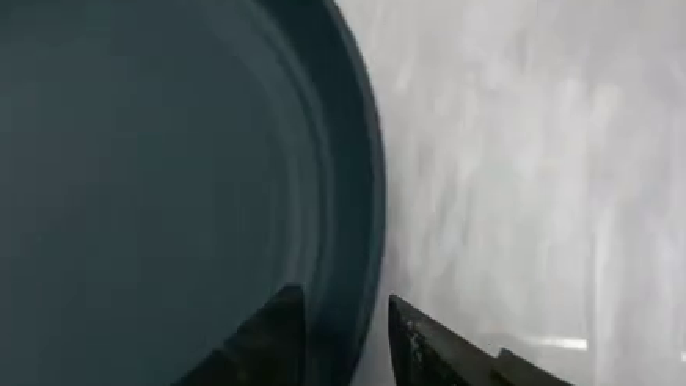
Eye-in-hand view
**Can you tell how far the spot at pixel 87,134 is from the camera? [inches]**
5 in

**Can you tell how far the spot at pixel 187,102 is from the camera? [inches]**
5 in

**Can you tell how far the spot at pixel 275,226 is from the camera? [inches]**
5 in

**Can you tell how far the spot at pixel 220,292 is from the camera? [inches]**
5 in

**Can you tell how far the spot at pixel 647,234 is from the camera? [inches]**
4 in

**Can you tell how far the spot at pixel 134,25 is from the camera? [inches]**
6 in

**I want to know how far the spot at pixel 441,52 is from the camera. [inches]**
6 in

